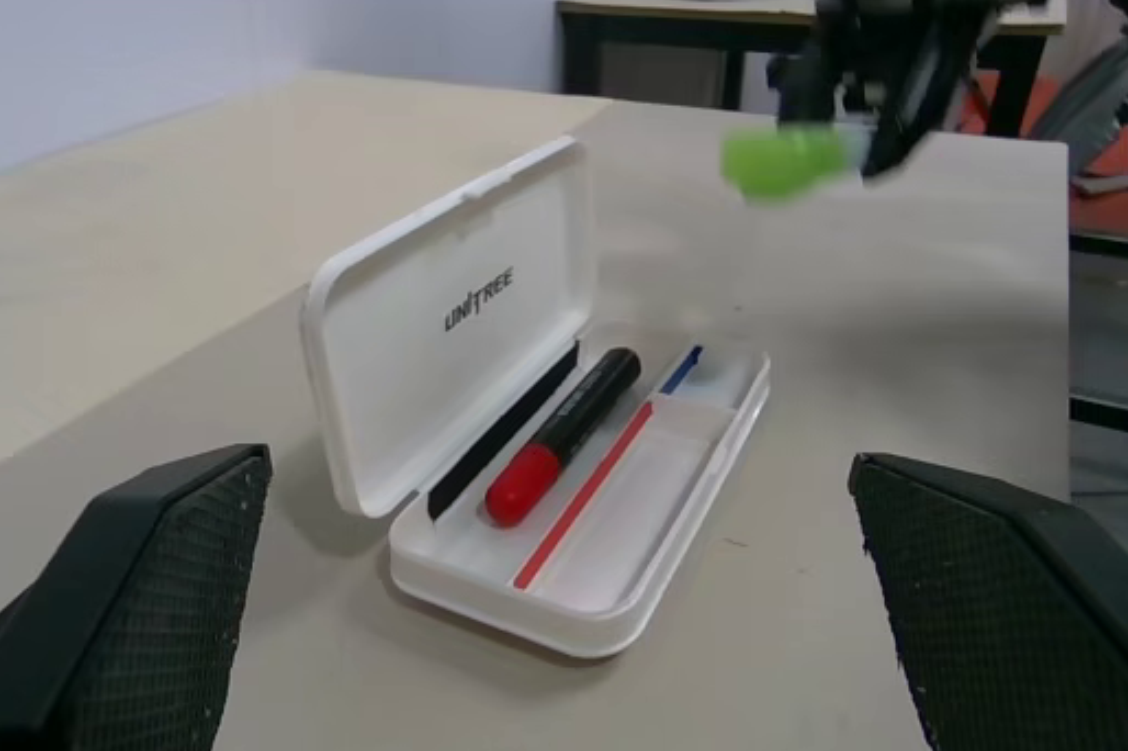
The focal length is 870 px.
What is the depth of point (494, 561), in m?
0.29
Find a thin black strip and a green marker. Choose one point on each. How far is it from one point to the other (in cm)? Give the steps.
Thin black strip: pixel (464, 475), depth ≈ 32.4 cm
Green marker: pixel (784, 163), depth ≈ 36.9 cm
Difference in the image plane ≈ 18.8 cm
Depth difference = 36.9 - 32.4 = 4.5 cm
Straight-line distance = √(difference in the image plane² + depth difference²) = √(18.8² + 4.5²) = 19.3 cm
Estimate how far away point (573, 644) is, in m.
0.25
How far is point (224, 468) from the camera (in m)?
0.09
